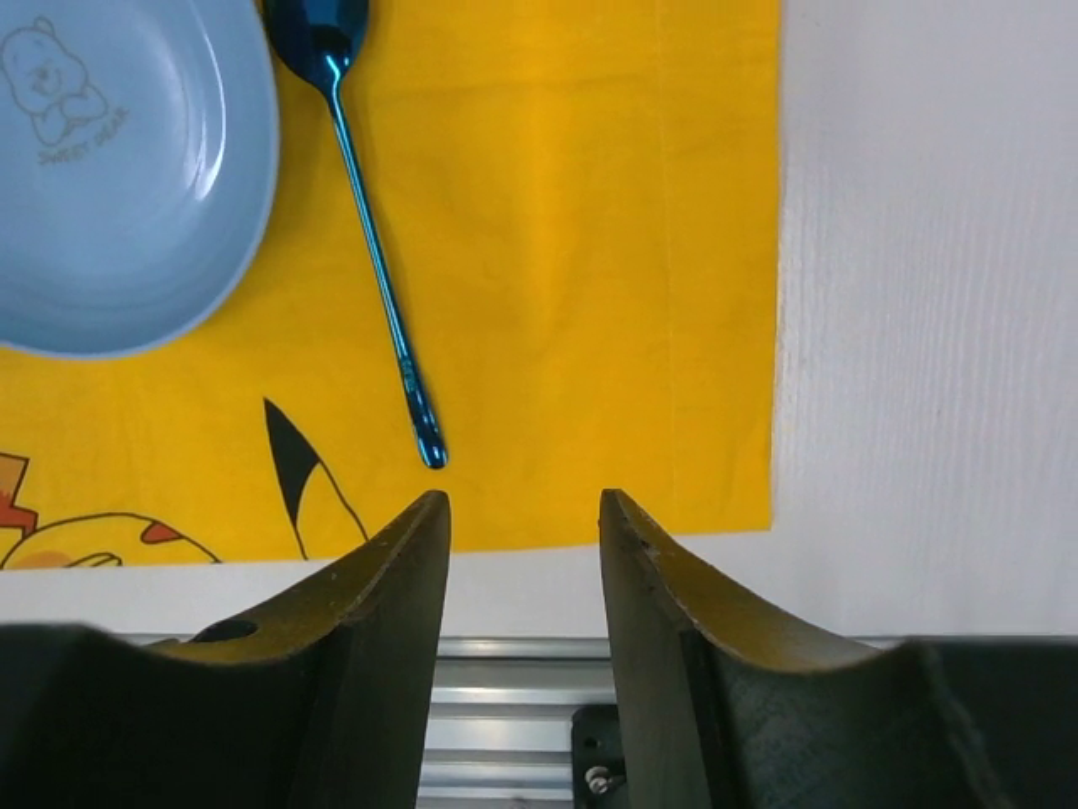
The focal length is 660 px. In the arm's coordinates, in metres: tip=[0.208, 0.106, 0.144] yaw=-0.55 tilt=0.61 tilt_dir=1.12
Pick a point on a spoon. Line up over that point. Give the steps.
Spoon: pixel (320, 29)
Spot straight below the gripper: (550, 375)
Error right in the picture: about -0.083 m
Error up in the picture: about 0.129 m
Picture right, in the arm's axes = (cos(yaw), sin(yaw)) = (cos(-0.55), sin(-0.55)) = (0.853, -0.523)
Picture up, in the arm's axes = (-sin(yaw), cos(yaw)) = (0.523, 0.853)
Move = error right * picture right + error up * picture up = -0.083 * (0.853, -0.523) + 0.129 * (0.523, 0.853) = (-0.003, 0.153) m
New position = tip + move = (0.208, 0.106) + (-0.003, 0.153) = (0.205, 0.259) m
Distance to move = sqrt((-0.003)^2 + 0.153^2) = 0.153 m
Lined up to begin with (within 0.02 m)? 0.153 >= 0.02, so no
